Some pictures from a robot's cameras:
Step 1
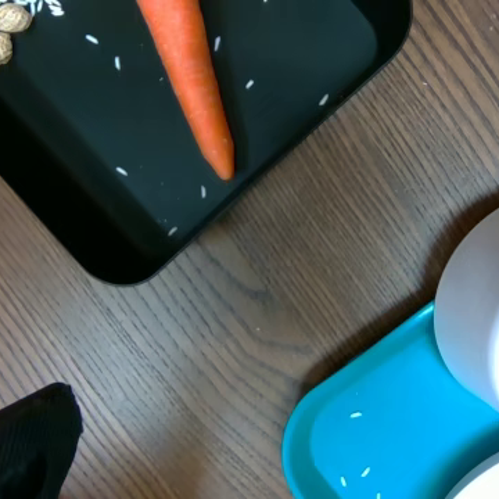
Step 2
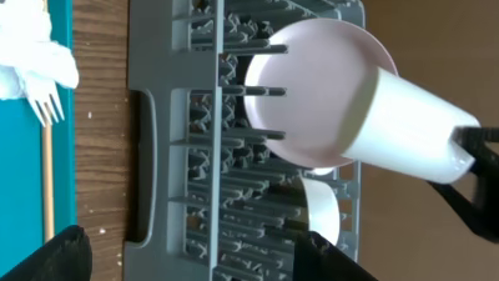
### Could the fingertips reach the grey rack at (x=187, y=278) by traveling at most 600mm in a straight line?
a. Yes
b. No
a

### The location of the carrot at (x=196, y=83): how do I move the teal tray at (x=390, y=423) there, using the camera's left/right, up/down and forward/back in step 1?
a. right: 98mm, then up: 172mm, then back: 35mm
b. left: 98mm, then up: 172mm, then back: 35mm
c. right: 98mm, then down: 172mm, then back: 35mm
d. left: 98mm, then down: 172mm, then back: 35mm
b

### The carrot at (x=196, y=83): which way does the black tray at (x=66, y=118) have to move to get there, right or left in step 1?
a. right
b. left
a

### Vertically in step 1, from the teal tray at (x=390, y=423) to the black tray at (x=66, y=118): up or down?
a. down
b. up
b

